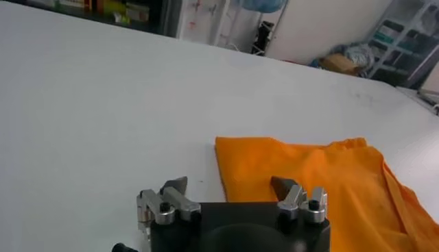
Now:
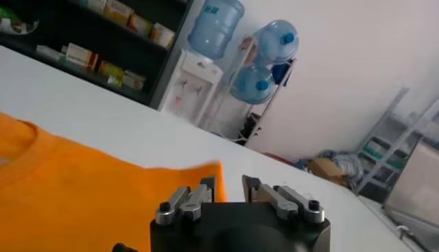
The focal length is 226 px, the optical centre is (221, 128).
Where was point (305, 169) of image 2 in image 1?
[320, 68]
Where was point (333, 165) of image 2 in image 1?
[345, 59]
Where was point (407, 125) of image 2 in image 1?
[423, 0]
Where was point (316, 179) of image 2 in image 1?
[364, 81]
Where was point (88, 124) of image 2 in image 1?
[215, 79]
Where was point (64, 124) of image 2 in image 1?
[205, 84]
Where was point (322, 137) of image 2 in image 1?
[333, 33]
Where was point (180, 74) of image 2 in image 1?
out of view
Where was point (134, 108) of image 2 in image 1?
[218, 53]
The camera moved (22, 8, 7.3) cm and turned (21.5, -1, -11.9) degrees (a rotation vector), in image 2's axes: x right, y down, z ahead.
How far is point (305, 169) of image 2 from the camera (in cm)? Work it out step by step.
Match in image 1: (320, 68)
Lens distortion: small
Without the rotation = (320, 68) rotated by (-21.5, 1, 11.9) degrees = (325, 176)
Shift in x = 325 - 305 = 20 px
Pixels from centre = 325 - 221 = 104 px
Depth = (focal length * move right - pixels from centre * move ahead) / shift = (226 * 22 - 104 * 7.3) / 20 = (4972 - 759.2) / 20 = 4212.8 / 20 = 210.6 cm
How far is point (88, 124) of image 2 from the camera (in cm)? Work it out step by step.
Match in image 1: (215, 79)
Lens distortion: small
Without the rotation = (215, 79) rotated by (-21.5, 1, 11.9) degrees = (220, 164)
Shift in x = 220 - 88 = 132 px
Pixels from centre = 220 - 221 = -1 px
Depth = (focal length * move right - pixels from centre * move ahead) / shift = (226 * 22 - (-1) * 7.3) / 132 = (4972 - (-7.3)) / 132 = 4979.3 / 132 = 37.7 cm
